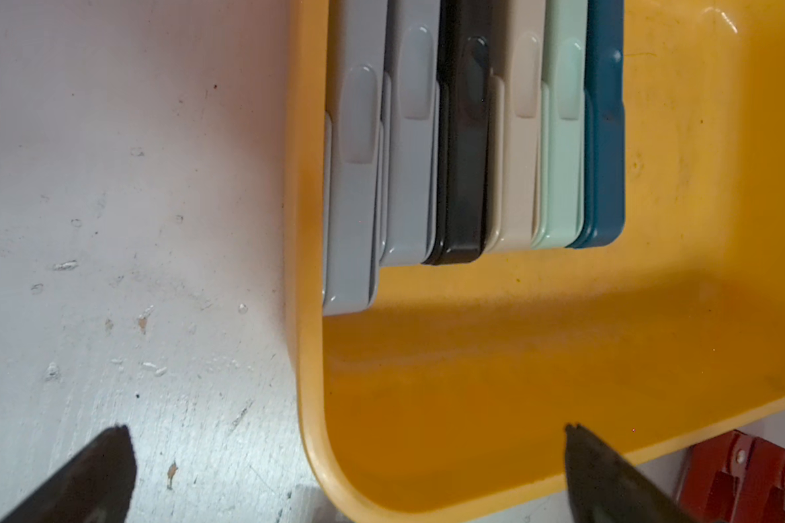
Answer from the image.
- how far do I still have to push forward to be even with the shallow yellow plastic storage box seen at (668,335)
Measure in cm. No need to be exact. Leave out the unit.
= 16
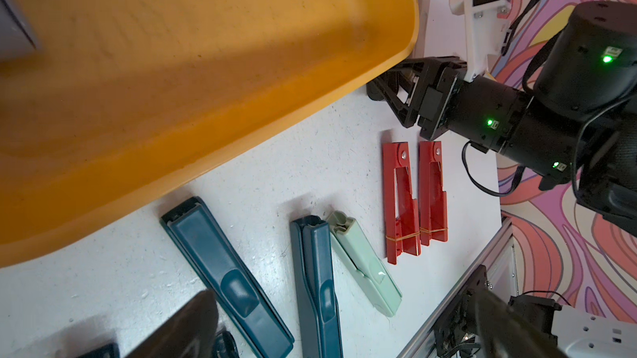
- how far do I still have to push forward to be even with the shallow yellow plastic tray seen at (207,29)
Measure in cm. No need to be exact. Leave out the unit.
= 15
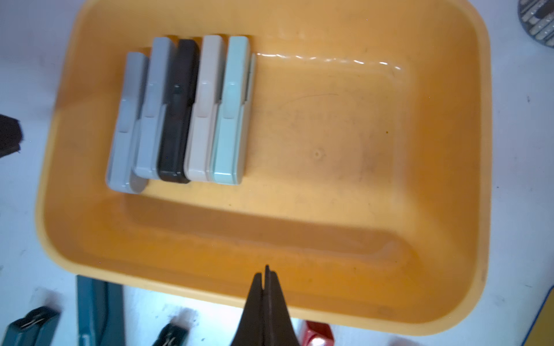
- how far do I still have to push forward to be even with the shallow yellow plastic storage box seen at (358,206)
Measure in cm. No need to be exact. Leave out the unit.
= 11
